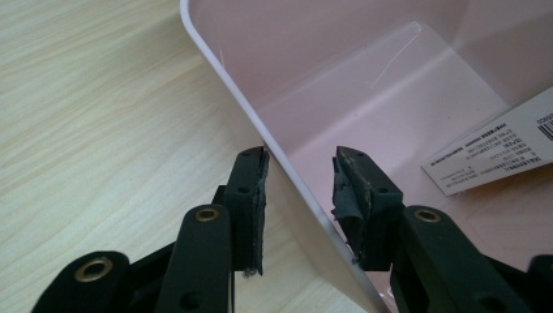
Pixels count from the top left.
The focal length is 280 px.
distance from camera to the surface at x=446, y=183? The surface at x=446, y=183 lies at roughly 20.0 cm from the camera.
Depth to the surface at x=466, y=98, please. The camera's distance to the surface at x=466, y=98 comes out to 23.5 cm.
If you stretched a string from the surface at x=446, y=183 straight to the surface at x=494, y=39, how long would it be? The vector from the surface at x=446, y=183 to the surface at x=494, y=39 has a length of 12.2 cm.
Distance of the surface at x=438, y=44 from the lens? Seen from the camera, the surface at x=438, y=44 lies at a depth of 25.0 cm.
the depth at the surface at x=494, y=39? Measured from the camera, the surface at x=494, y=39 is 21.8 cm away.
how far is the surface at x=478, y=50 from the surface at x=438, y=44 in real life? Straight-line distance, the surface at x=438, y=44 to the surface at x=478, y=50: 3.0 cm.
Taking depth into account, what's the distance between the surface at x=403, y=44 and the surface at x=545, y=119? From the surface at x=403, y=44 to the surface at x=545, y=119 it is 17.0 cm.
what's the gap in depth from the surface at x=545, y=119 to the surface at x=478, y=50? From the viewpoint, the surface at x=478, y=50 is farther than the surface at x=545, y=119 by approximately 13.0 cm.
